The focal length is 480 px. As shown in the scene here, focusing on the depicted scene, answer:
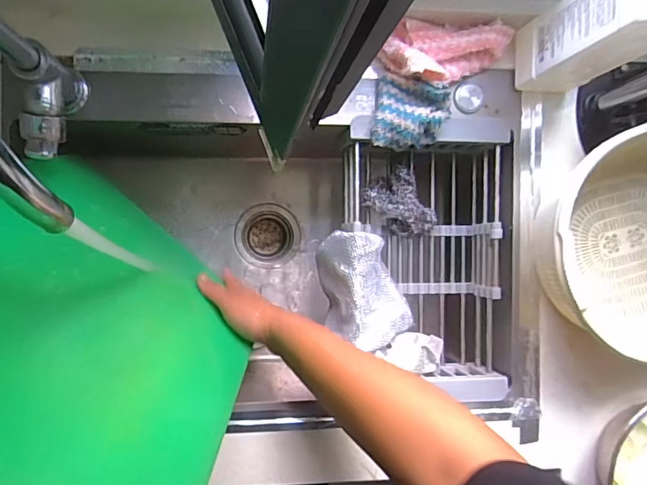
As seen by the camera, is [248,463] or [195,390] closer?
[195,390]

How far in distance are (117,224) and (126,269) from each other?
8.7 centimetres

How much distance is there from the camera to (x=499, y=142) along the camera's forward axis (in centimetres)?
65.9

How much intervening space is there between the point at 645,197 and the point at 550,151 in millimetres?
130

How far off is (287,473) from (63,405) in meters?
0.360

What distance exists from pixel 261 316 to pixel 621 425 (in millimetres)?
479

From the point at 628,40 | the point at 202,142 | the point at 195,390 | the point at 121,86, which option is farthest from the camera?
the point at 202,142

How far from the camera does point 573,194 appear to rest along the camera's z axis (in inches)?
21.78

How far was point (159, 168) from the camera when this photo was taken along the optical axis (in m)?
0.829

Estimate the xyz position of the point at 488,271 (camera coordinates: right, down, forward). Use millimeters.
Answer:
(223, 41, 676)

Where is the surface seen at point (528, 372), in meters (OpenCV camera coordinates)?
(0.268, 0.174, 0.650)

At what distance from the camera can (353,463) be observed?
2.010 feet

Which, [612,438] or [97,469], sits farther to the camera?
[612,438]

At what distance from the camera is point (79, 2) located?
1.768ft

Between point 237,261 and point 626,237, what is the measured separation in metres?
0.557

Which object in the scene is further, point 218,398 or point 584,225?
point 584,225

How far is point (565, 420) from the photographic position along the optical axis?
0.647 m

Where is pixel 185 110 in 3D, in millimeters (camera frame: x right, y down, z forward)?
(-170, -160, 581)

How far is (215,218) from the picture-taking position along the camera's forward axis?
0.773 m

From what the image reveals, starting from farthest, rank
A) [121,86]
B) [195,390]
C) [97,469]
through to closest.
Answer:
[121,86]
[195,390]
[97,469]

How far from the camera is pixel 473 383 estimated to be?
2.162ft

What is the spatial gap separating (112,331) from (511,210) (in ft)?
1.667

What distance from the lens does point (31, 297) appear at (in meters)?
0.365
